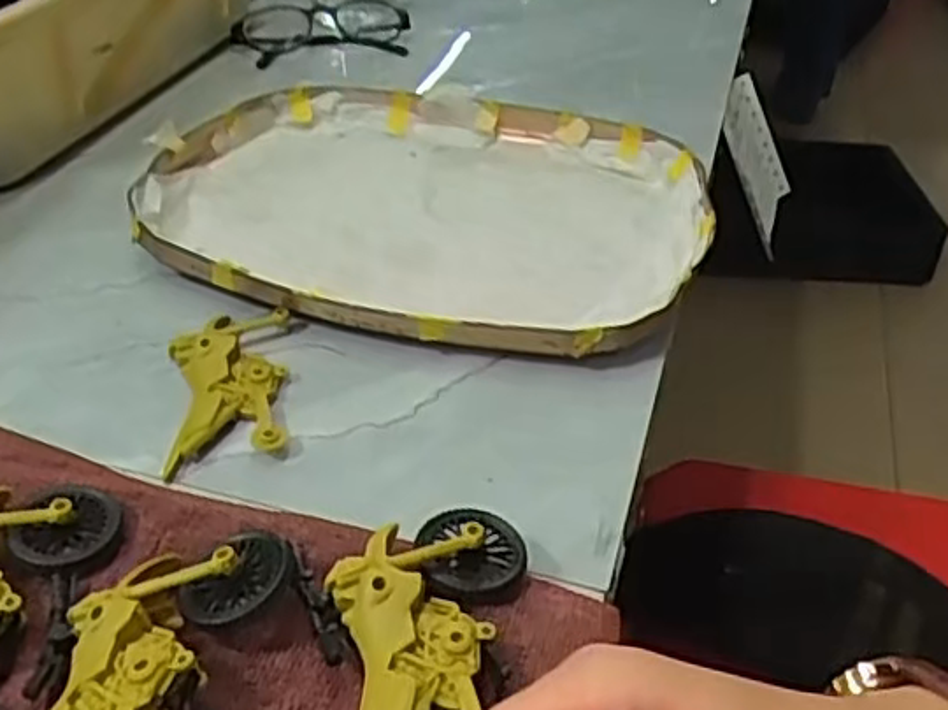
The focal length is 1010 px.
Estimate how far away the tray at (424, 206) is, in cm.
56.2
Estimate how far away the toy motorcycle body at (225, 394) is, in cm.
43.4
